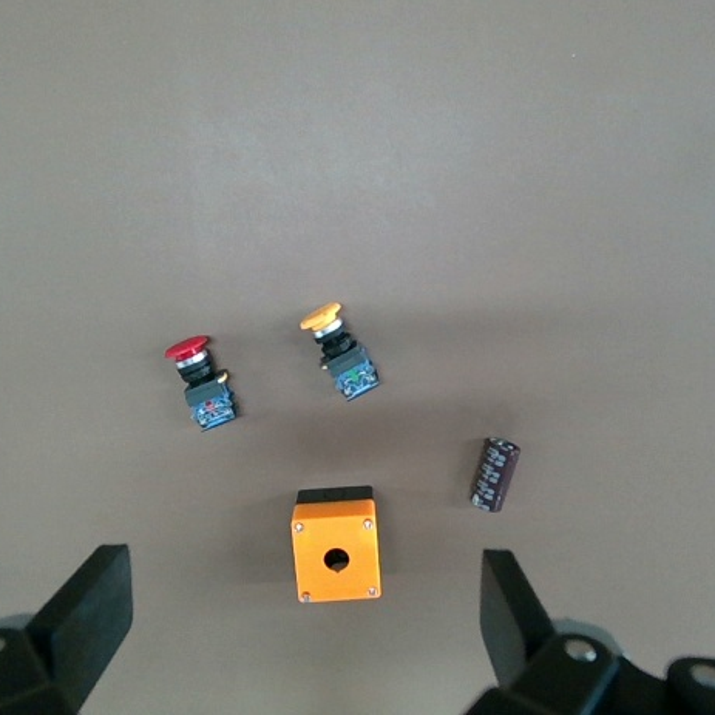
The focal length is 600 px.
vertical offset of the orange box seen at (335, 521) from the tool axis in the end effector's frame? down by 5.0 inches
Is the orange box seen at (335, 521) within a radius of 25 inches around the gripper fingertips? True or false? true
